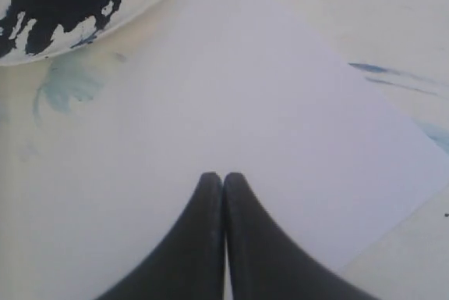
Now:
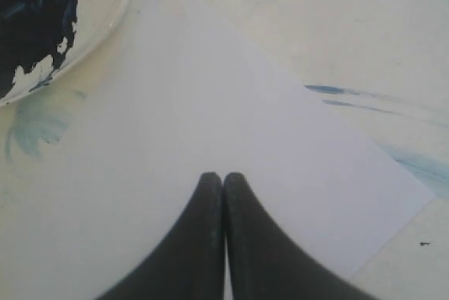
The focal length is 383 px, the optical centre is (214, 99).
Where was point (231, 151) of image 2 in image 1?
[269, 119]
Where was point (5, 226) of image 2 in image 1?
[24, 178]
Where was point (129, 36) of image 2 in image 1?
[177, 5]
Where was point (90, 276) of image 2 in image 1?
[110, 230]
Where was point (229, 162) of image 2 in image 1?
[265, 130]
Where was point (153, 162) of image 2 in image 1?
[188, 125]
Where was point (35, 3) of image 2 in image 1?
out of view
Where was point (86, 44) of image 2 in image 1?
[133, 8]
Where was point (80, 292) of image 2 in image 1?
[98, 246]
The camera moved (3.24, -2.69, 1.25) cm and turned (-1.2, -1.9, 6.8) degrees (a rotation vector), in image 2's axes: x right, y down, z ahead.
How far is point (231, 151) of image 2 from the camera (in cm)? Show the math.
In image 1: (269, 119)
Lens distortion: small
Without the rotation = (269, 119) rotated by (1.2, 1.9, -6.8) degrees = (283, 104)
Disparity in x = 283 − 231 = 52 px
Pixels from centre = 283 − 214 = 69 px
Depth = (focal length × move right − pixels from centre × move ahead) ÷ disparity = (383 × 3.24 − 69 × 1.25) ÷ 52 = (1240.92 − 86.25) ÷ 52 = 1154.67 ÷ 52 = 22.2 cm
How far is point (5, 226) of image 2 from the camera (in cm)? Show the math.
In image 1: (24, 178)
Lens distortion: small
Without the rotation = (24, 178) rotated by (1.2, 1.9, -6.8) degrees = (50, 189)
Disparity in x = 50 − 5 = 45 px
Pixels from centre = 50 − 214 = -164 px
Depth = (focal length × move right − pixels from centre × move ahead) ÷ disparity = (383 × 3.24 − (-164) × 1.25) ÷ 45 = (1240.92 − (-205)) ÷ 45 = 1445.92 ÷ 45 = 32.1 cm
